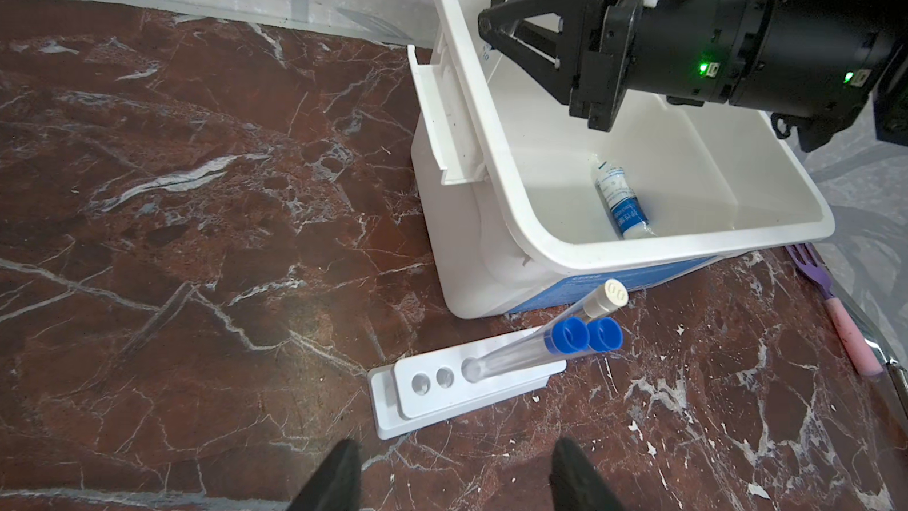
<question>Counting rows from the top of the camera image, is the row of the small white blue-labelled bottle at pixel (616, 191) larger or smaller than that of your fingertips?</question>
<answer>smaller</answer>
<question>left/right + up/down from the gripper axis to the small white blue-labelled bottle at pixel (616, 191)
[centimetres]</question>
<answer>20.2 cm right, 7.3 cm down</answer>
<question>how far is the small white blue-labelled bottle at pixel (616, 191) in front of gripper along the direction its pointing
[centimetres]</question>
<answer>38.4 cm</answer>
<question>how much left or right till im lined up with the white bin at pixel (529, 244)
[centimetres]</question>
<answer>3.8 cm right</answer>
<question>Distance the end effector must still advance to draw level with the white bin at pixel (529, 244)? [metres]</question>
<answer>0.110 m</answer>
